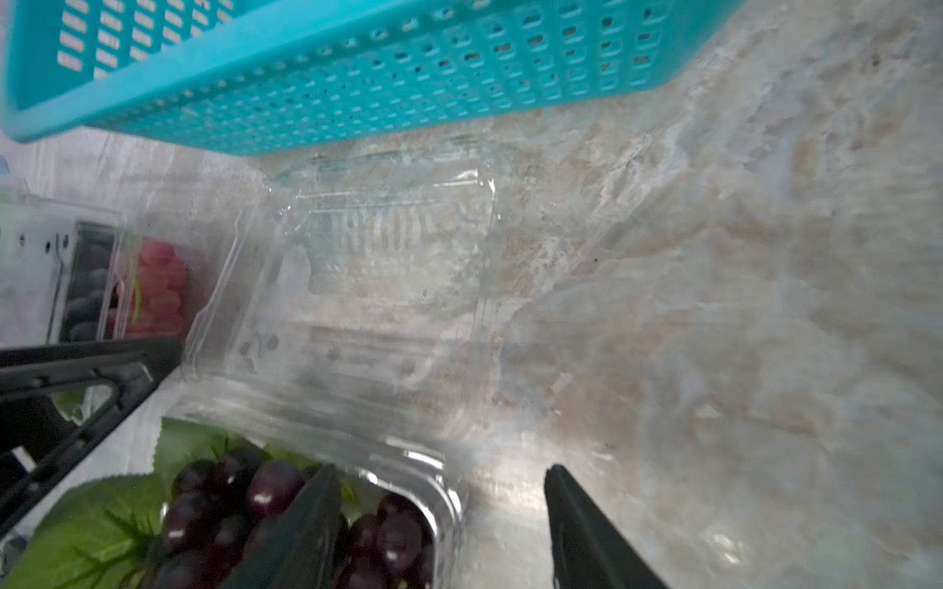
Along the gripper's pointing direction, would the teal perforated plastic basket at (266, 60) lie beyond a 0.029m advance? yep
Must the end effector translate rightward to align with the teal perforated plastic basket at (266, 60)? nope
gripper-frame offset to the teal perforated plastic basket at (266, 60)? 0.064m left, then 0.104m up, then 0.067m forward
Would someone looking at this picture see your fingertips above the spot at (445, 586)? yep
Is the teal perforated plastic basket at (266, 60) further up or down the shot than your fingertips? up
